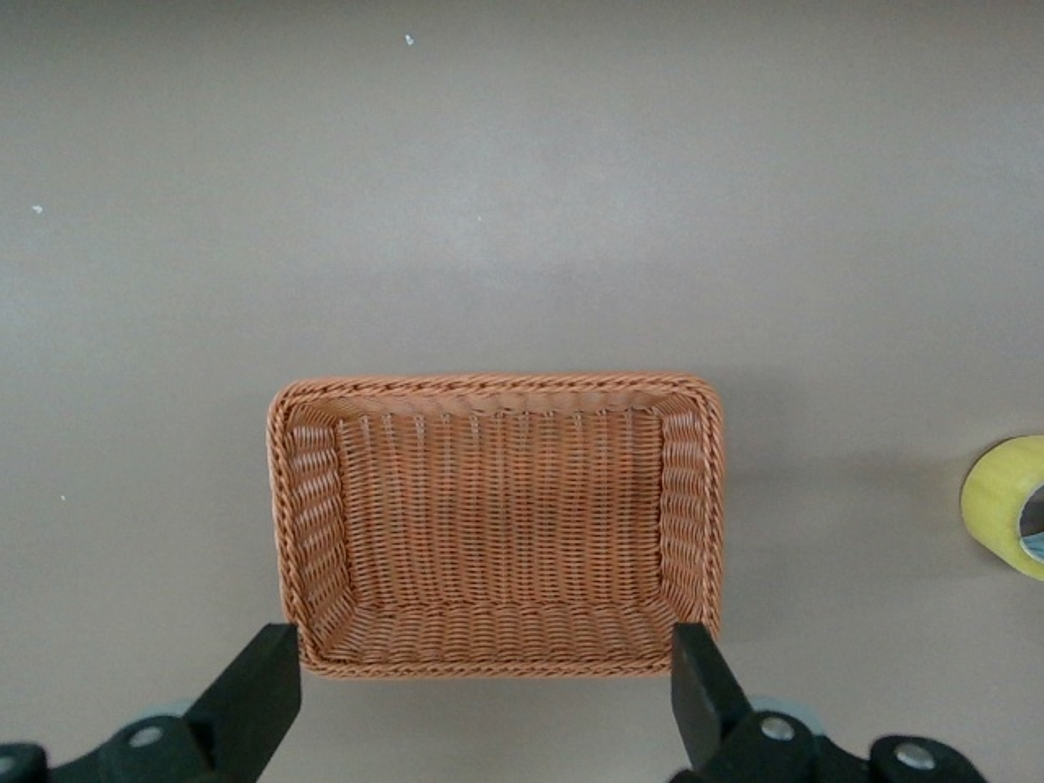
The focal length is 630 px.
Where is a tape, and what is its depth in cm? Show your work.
Location: (1012, 503)
Endpoints: (1001, 442), (1001, 560)
Apparent span = 560 − 442 = 118 px
True span ≈ 9.5 cm
Depth = focal length × true span ÷ apparent span = 630 × 9.5 ÷ 118 = 50.7 cm
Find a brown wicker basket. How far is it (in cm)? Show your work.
Location: (490, 392)
Endpoints: (274, 528), (722, 522)
Apparent span = √((722 − 274)² + (528 − 522)²) = 448 px
True span ≈ 34.3 cm
Depth = focal length × true span ÷ apparent span = 630 × 34.3 ÷ 448 = 48.2 cm
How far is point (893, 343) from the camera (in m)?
0.523
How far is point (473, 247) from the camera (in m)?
0.514
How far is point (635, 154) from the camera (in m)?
0.502
